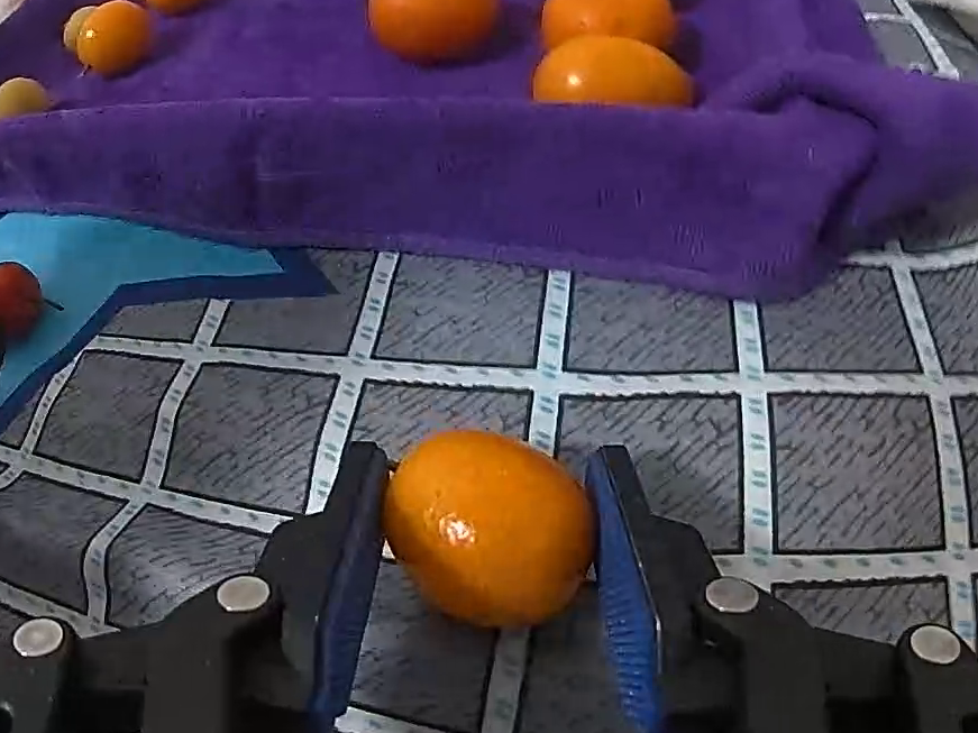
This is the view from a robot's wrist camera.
> Suppose the planner flips the frame vertically. Which side, right or left, holds the purple cloth at pixel column 270, row 125?
Options: left | right
left
> To centre the purple cloth at pixel column 270, row 125 in view, should the wrist camera pan right or left?
Options: left | right
left
